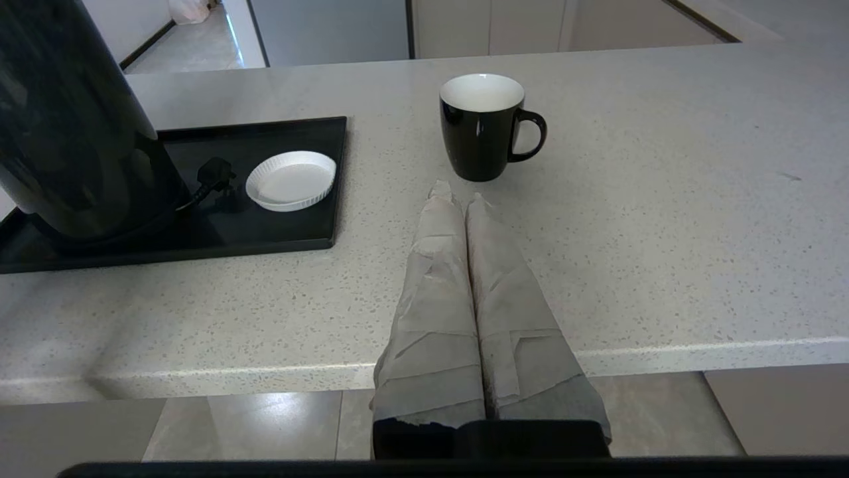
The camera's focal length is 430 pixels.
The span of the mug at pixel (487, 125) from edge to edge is 9 centimeters.
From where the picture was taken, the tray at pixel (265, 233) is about 43 centimeters away.
